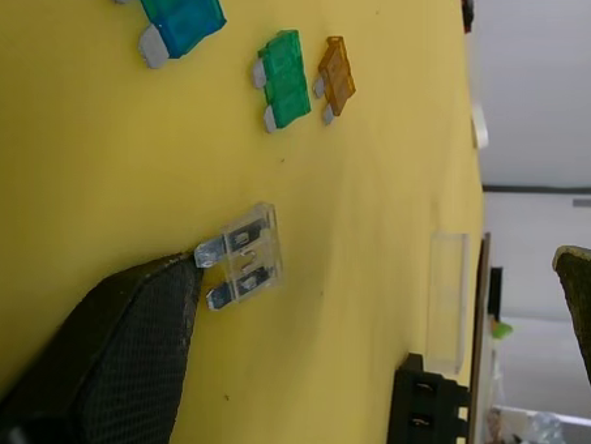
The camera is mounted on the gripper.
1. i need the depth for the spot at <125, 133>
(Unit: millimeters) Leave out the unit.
81
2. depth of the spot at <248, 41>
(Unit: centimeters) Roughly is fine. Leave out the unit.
11
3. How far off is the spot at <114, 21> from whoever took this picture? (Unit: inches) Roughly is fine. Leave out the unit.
3
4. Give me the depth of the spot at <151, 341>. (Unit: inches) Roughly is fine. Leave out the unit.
3
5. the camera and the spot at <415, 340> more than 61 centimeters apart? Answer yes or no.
no
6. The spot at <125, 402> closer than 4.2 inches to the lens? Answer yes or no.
yes
